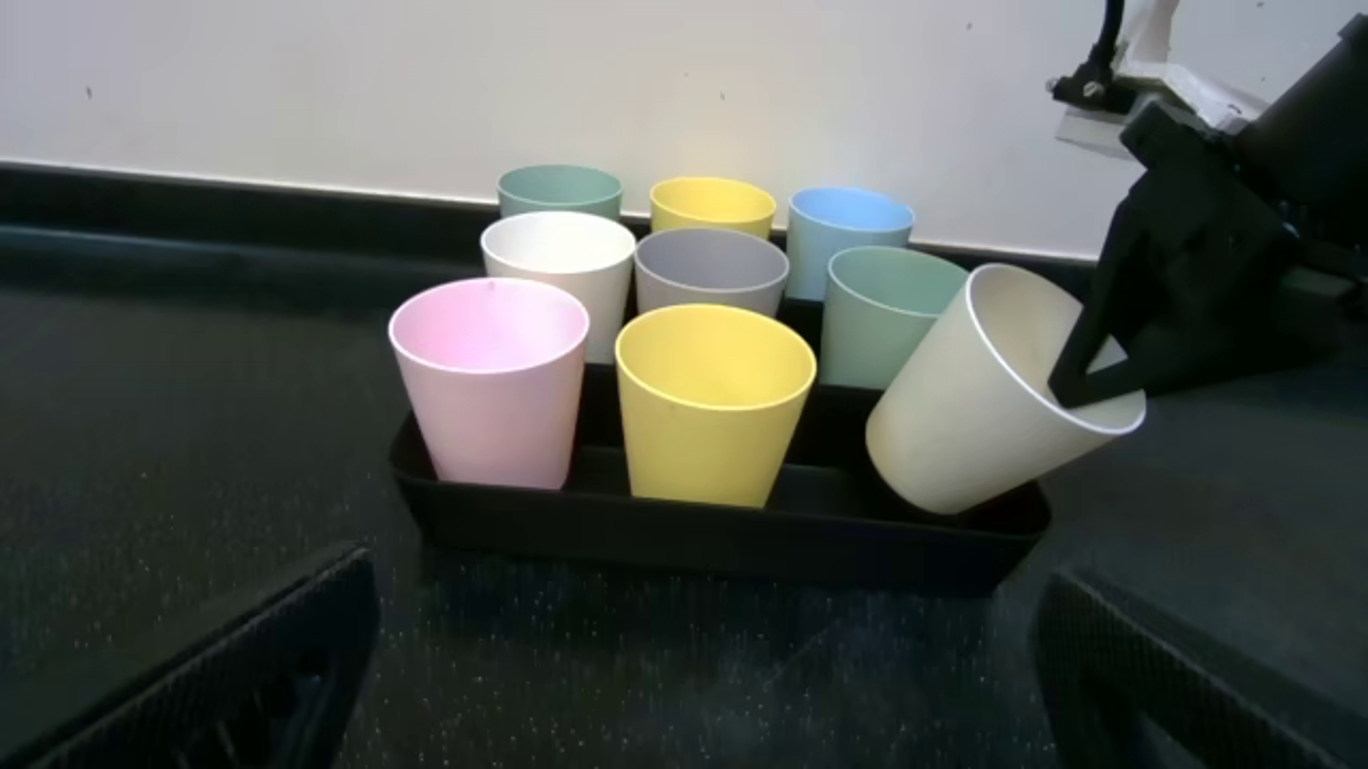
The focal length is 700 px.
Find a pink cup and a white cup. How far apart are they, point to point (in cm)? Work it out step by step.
Pink cup: at (486, 332), depth ≈ 29.7 cm
White cup: at (971, 430), depth ≈ 24.5 cm
Difference in the image plane ≈ 18.9 cm
Depth difference = 29.7 − 24.5 = 5.2 cm
Straight-line distance = √(difference in the image plane² + depth difference²) = √(18.9² + 5.2²) = 19.6 cm
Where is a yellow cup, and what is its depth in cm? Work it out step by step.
Pixel: (714, 362)
Edge pixels: (716, 306), (716, 503)
Size in pixels = 503 − 306 = 197 px
True size ≈ 8.1 cm
Distance from the camera = focal length × true size / size in pixels = 700 × 8.1 / 197 = 28.8 cm
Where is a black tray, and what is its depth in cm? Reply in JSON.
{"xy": [834, 535], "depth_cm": 25.9}
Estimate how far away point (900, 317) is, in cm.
31.1
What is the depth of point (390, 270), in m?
0.49
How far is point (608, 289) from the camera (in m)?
0.33
